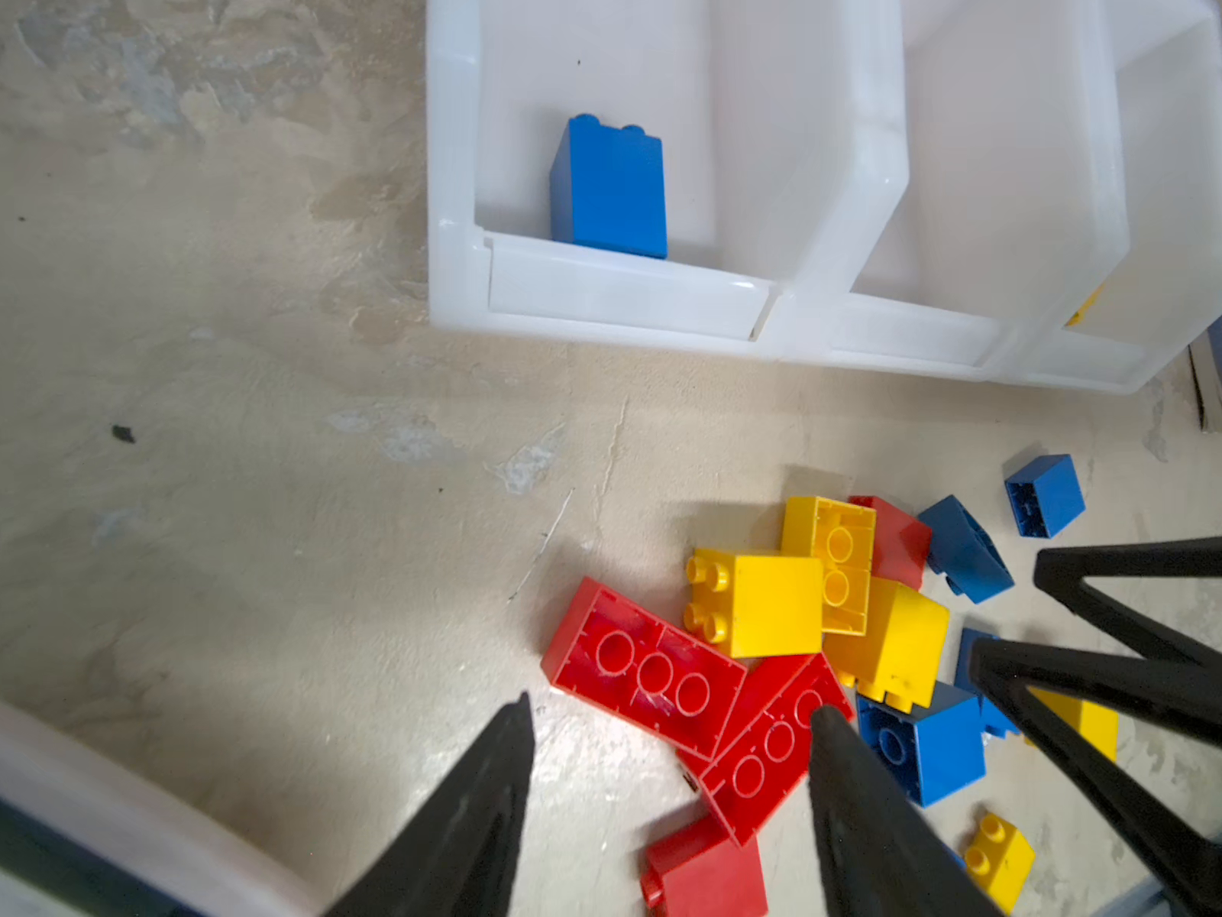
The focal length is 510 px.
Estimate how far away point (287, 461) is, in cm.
15.3
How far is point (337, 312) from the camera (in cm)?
16.1
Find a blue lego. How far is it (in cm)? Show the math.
Location: (1046, 498)
Edges: (1012, 507), (1079, 487)
Apparent span = √((1079 − 1012)² + (507 − 487)²) = 70 px
Real span ≈ 3.9 cm
Distance = focal length × real span / apparent span = 510 × 3.9 / 70 = 28.4 cm
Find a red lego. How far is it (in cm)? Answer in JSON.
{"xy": [624, 660], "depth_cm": 16.9}
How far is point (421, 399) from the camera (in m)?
0.169
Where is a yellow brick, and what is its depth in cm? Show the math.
Location: (756, 594)
Edges: (691, 601), (820, 608)
Apparent span = √((820 − 691)² + (608 − 601)²) = 129 px
Real span ≈ 4.8 cm
Distance = focal length × real span / apparent span = 510 × 4.8 / 129 = 19.0 cm
